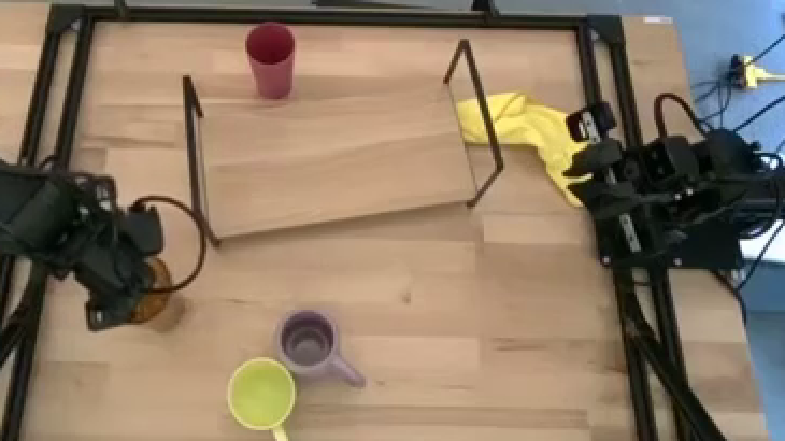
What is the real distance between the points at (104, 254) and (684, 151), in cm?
62.2
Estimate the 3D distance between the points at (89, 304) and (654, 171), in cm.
66.0
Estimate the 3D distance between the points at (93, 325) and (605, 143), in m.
0.620
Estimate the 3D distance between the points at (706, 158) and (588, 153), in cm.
12.8
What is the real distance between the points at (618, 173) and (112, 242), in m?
0.567
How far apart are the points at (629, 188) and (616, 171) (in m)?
0.054
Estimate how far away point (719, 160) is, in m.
0.764
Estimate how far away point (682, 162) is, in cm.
73.5
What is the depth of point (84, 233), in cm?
68.8
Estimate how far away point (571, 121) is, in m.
0.836
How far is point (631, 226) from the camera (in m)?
0.765
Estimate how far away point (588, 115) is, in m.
0.815
